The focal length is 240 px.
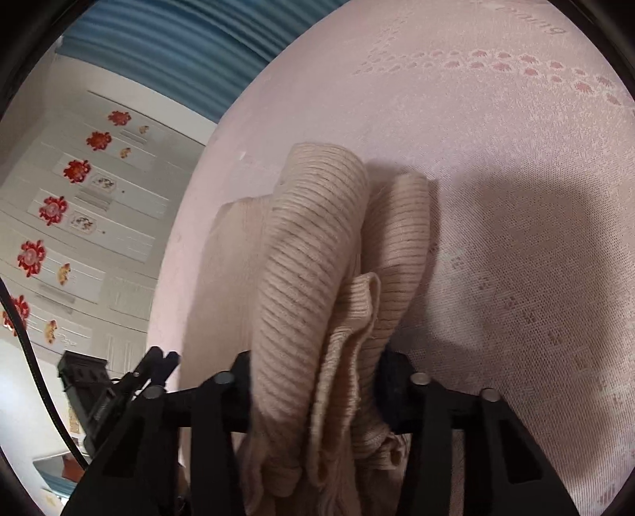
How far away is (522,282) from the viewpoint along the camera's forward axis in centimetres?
8.4

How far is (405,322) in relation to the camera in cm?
12.2

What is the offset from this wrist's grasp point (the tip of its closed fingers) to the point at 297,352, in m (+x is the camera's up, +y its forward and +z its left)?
(0.010, -0.055, 0.009)

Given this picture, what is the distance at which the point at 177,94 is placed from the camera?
1.500m

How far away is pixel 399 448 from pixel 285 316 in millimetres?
77

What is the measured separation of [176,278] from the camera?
0.539 metres

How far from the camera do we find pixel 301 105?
34.3 centimetres

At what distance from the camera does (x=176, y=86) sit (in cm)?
142.0

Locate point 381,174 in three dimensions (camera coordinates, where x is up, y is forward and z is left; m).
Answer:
(0.070, 0.169, -0.044)

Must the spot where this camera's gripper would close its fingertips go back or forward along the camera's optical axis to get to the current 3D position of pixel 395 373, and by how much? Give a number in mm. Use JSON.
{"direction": "back", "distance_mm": 50}

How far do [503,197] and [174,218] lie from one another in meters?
2.114

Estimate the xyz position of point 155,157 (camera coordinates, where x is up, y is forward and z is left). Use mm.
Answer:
(1019, 1674, 1528)

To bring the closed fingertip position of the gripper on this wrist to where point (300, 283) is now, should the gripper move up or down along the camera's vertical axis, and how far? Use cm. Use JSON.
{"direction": "up", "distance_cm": 3.2}

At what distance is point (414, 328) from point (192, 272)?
444mm

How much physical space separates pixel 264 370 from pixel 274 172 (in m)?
0.289

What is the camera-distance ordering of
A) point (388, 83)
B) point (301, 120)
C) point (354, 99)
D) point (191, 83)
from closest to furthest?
point (388, 83) → point (354, 99) → point (301, 120) → point (191, 83)

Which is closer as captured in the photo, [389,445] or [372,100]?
[389,445]

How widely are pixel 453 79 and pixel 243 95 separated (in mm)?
1269

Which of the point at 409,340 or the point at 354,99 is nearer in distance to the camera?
the point at 409,340

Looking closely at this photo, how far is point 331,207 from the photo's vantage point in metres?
0.090

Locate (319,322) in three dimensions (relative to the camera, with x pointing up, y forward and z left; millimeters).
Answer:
(-17, 79, 1)

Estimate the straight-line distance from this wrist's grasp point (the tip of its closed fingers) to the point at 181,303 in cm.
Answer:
42.2

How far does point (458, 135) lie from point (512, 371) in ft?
0.479

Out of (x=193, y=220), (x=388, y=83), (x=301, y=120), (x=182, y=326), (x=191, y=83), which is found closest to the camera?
(x=388, y=83)

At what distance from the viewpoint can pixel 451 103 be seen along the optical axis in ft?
0.458

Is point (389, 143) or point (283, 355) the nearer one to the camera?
point (283, 355)

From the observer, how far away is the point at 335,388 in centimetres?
7.8
